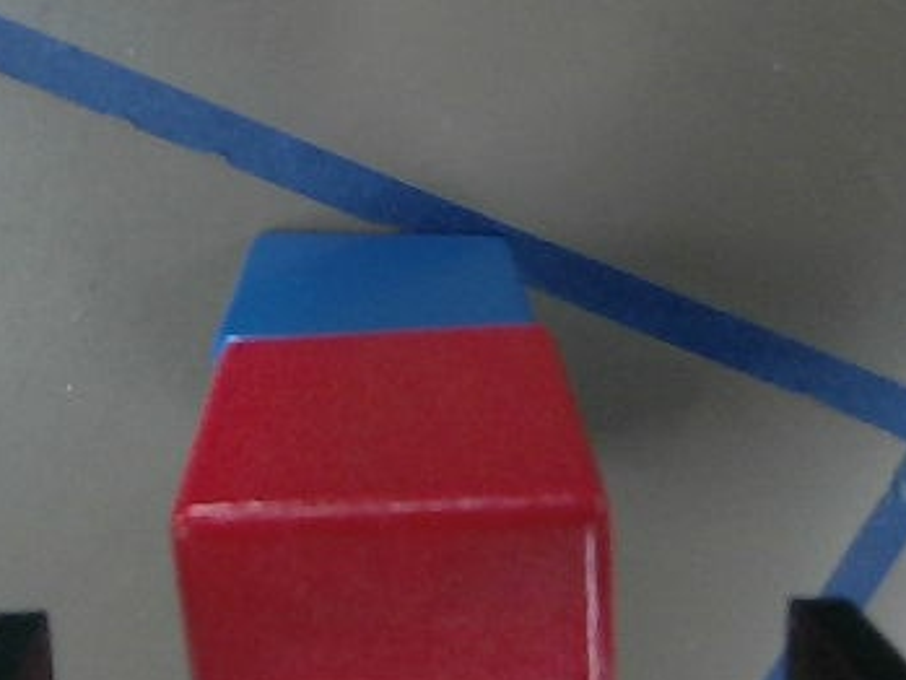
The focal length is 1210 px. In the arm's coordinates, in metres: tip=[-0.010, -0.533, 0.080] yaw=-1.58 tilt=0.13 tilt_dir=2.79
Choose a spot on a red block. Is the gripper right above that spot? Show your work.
Red block: pixel (395, 535)
Where the gripper would land: (410, 631)
Offset right in the image: about -0.002 m
Offset up in the image: about 0.025 m
Image right, in the arm's axes = (cos(yaw), sin(yaw)) = (cos(-1.58), sin(-1.58)) = (-0.009, -1.000)
Image up, in the arm's axes = (-sin(yaw), cos(yaw)) = (1.000, -0.009)
Move = offset right * image right + offset up * image up = -0.002 * (-0.009, -1.000) + 0.025 * (1.000, -0.009) = (0.025, 0.002) m
New position = tip + move = (-0.010, -0.533) + (0.025, 0.002) = (0.015, -0.531) m
Length of the move = sqrt(0.025^2 + 0.002^2) = 0.025 m
Lined up (within 0.02 m)? 0.025 >= 0.02, so no
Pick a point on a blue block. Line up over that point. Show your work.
Blue block: pixel (307, 281)
Where the gripper would land: (410, 631)
Offset right in the image: about -0.015 m
Offset up in the image: about 0.033 m
Image right, in the arm's axes = (cos(yaw), sin(yaw)) = (cos(-1.58), sin(-1.58)) = (-0.009, -1.000)
Image up, in the arm's axes = (-sin(yaw), cos(yaw)) = (1.000, -0.009)
Move = offset right * image right + offset up * image up = -0.015 * (-0.009, -1.000) + 0.033 * (1.000, -0.009) = (0.033, 0.015) m
New position = tip + move = (-0.010, -0.533) + (0.033, 0.015) = (0.023, -0.518) m
Length of the move = sqrt(0.033^2 + 0.015^2) = 0.036 m
Lined up already (within 0.02 m)? 0.036 >= 0.02, so no
